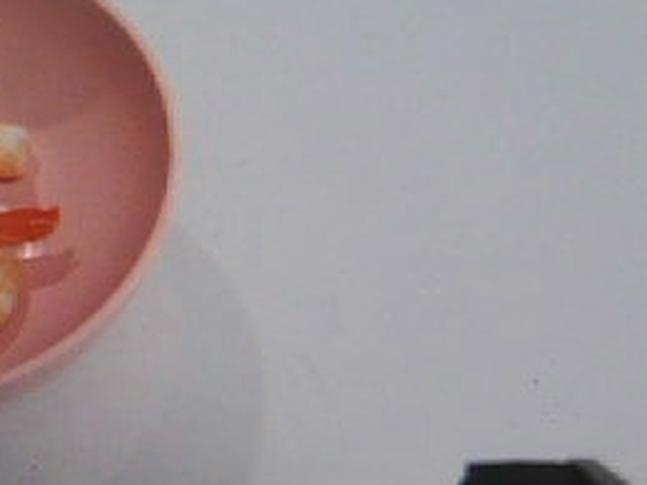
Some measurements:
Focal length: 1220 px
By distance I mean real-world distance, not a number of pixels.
dist pixel x=23, y=329 to pixel x=396, y=471:
10.9 cm
est. distance pixel x=583, y=33 to pixel x=484, y=339:
11.7 cm
lens-to-pixel x=396, y=471 distance:
33.8 cm
real distance pixel x=227, y=379 to pixel x=197, y=78:
10.1 cm
camera-to-pixel x=197, y=78 distance:
38.7 cm
